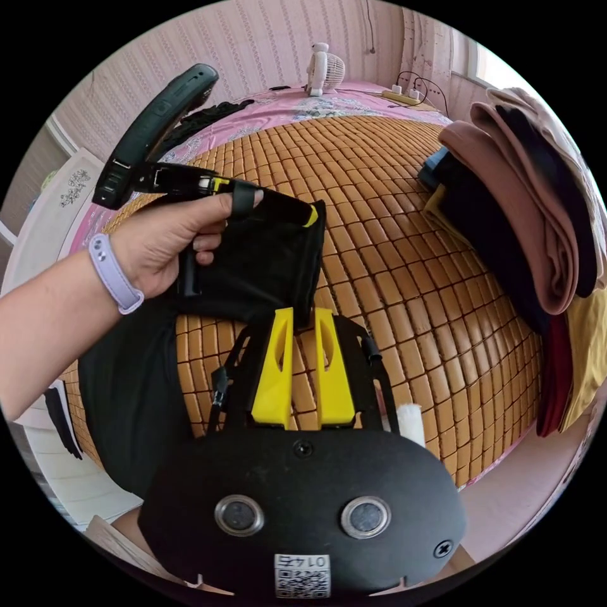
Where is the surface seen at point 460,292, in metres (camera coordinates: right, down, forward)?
(0.212, -0.024, 0.181)

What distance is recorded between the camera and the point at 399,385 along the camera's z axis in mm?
167

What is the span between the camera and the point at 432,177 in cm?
19.8

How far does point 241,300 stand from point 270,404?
0.168m

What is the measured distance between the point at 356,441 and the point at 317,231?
8.56 inches

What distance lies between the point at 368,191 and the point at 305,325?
237 mm

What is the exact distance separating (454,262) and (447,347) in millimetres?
122

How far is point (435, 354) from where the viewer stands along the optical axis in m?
0.169

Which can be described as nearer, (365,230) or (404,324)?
(404,324)

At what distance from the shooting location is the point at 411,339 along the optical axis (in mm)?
179

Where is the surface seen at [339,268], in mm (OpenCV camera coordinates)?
(45, -51, 210)

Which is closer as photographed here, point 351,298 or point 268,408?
point 268,408

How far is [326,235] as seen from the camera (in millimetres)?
224

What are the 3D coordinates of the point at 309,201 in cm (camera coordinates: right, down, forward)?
(1.2, -16.8, 24.5)

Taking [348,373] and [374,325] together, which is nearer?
[348,373]

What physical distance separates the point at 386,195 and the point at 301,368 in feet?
0.942

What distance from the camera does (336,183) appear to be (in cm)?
25.1

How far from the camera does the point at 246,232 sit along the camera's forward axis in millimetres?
227

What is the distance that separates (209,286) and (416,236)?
0.295 metres

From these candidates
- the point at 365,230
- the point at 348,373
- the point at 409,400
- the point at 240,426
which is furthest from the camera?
the point at 365,230

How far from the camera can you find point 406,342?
17.7 centimetres

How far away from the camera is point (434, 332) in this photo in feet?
0.573

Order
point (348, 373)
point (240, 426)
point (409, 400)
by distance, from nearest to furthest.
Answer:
point (240, 426) → point (348, 373) → point (409, 400)
